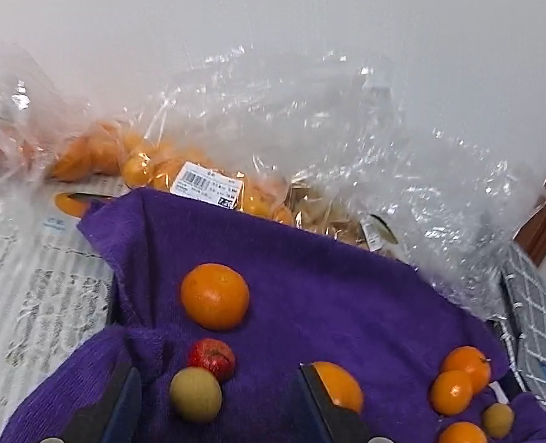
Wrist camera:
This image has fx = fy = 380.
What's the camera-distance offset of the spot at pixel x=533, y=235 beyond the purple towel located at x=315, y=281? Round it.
Roughly 32cm

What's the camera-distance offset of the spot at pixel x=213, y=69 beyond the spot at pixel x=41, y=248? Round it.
Roughly 14cm

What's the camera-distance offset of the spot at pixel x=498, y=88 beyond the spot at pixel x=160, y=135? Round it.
Roughly 16cm

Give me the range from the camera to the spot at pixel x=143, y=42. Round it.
Roughly 36cm

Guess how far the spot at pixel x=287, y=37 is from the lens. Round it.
Roughly 40cm

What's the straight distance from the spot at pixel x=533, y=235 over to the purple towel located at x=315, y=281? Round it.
Roughly 58cm

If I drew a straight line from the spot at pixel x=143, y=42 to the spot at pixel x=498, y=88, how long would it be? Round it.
Roughly 51cm

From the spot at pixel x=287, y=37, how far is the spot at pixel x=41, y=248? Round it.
Roughly 34cm

